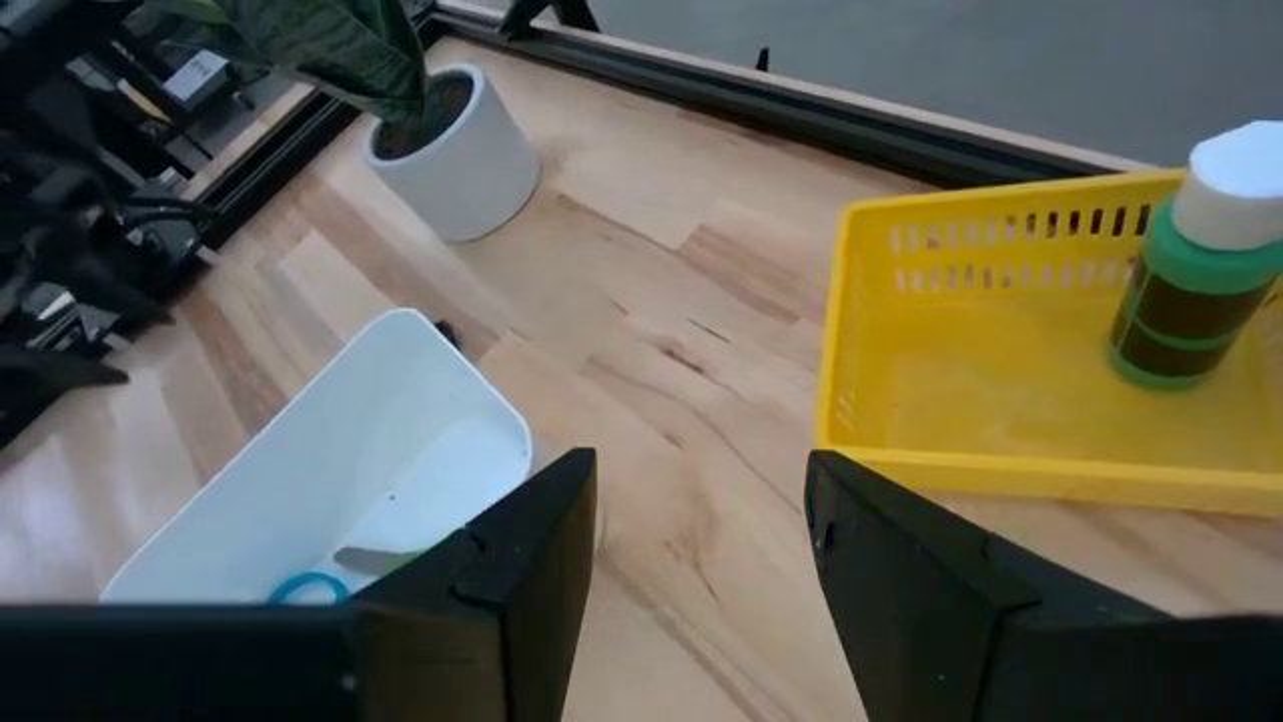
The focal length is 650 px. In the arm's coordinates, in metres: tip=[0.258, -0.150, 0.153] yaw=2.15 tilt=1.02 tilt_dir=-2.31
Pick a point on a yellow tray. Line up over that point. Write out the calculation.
Yellow tray: at (977, 402)
Where the gripper would land: (847, 661)
Gap right in the picture ≈ 0.069 m
Gap up in the picture ≈ 0.092 m
Picture right, in the arm's axes = (cos(yaw), sin(yaw)) = (cos(2.15), sin(2.15)) = (-0.547, 0.837)
Picture up, in the arm's axes = (-sin(yaw), cos(yaw)) = (-0.837, -0.547)
Move = gap right · picture right + gap up · picture up = 0.069 · (-0.547, 0.837) + 0.092 · (-0.837, -0.547) = (-0.115, 0.007) m
New position = tip + move = (0.258, -0.150) + (-0.115, 0.007) = (0.143, -0.143) m
Distance to move = √((-0.115)² + 0.007²) = 0.115 m
Lined up before moving (within 0.02 m)? 0.115 ≥ 0.02, so no
